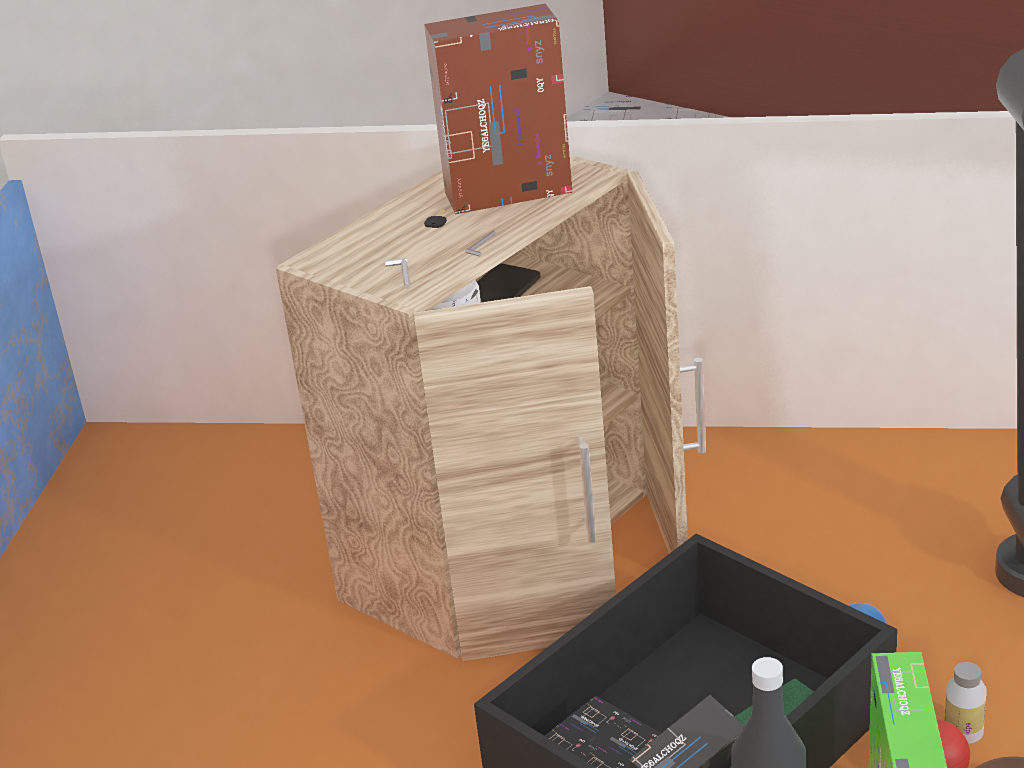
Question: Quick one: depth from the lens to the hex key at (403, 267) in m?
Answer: 2.02 meters

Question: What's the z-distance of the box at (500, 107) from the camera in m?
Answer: 2.08 meters

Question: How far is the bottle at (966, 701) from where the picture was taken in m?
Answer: 1.97 meters

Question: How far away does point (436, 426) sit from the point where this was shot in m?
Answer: 2.01 meters

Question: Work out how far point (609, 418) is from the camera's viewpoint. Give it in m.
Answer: 2.33 meters

